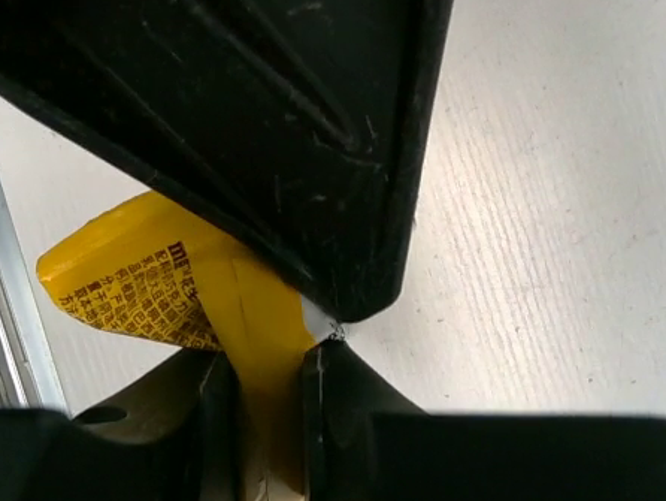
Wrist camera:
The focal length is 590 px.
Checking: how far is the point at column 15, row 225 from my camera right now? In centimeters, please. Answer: 28.7 centimeters.
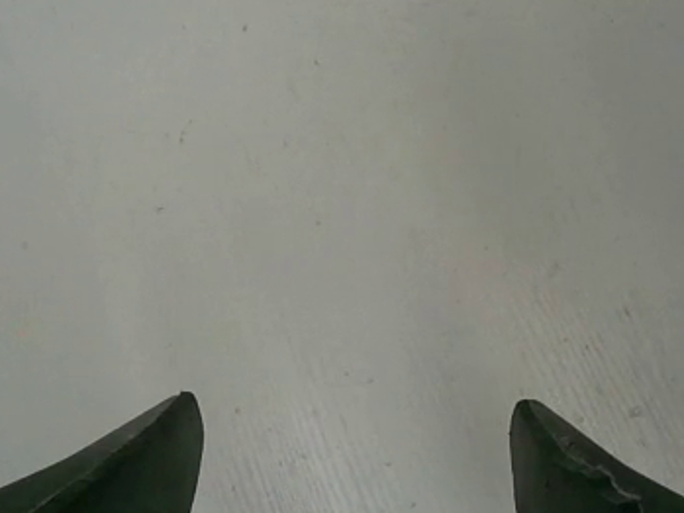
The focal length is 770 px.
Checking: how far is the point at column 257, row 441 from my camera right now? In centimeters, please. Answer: 31.9 centimeters.
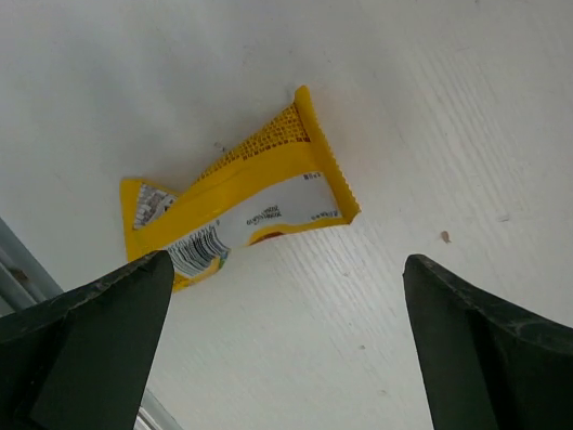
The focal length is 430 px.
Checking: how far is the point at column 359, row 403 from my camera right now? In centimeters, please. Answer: 25.4 centimeters.
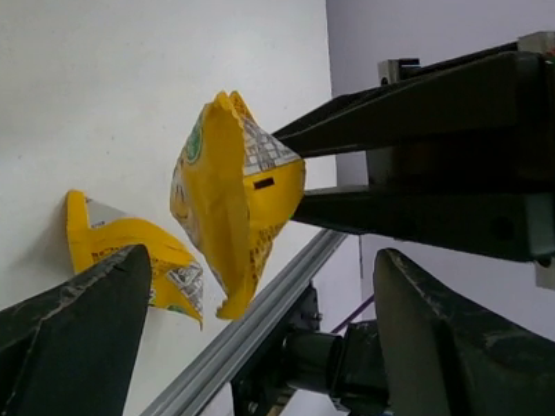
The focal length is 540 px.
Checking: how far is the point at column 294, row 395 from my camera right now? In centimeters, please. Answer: 65.0 centimeters.
